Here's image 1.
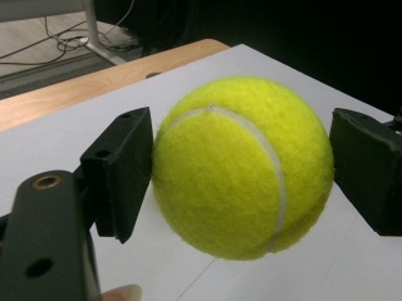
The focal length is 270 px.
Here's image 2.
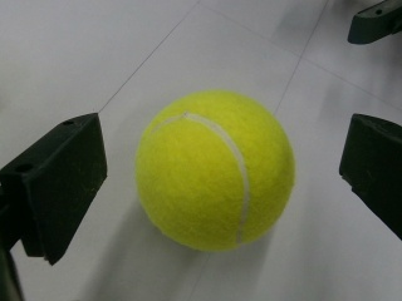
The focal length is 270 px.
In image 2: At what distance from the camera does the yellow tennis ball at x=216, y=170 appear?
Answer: ~3.4 inches
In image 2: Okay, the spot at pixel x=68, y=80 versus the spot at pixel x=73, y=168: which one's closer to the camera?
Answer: The spot at pixel x=73, y=168
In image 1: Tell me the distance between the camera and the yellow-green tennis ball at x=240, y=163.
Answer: ~3.3 inches
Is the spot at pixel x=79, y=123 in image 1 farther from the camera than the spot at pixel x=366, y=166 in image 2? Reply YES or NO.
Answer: YES
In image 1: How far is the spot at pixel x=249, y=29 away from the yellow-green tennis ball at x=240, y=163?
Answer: ~62.3 inches
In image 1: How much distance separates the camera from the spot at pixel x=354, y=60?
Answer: ~39.0 inches
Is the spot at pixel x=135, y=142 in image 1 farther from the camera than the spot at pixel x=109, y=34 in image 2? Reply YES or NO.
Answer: NO
